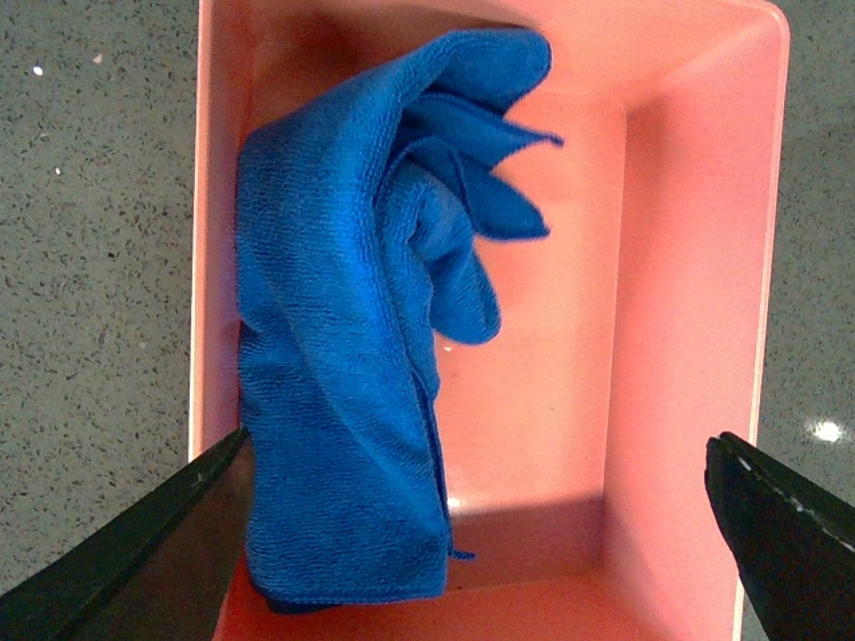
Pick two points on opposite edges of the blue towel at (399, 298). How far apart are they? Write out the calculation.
True size ≈ 24.8 cm
Opposite edges: (399, 59), (399, 600)
Size in the image = 600 − 59 = 541 px
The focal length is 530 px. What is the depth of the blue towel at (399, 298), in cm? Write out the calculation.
Depth = focal length × true size ÷ size in the image = 530 × 24.8 ÷ 541 = 24.3 cm
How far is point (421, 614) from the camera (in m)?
0.291
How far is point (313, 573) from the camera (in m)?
0.251
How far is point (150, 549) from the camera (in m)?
0.070
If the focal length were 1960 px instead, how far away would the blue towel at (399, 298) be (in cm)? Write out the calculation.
Depth = focal length × true size ÷ size in the image = 1960 × 24.8 ÷ 541 = 89.8 cm
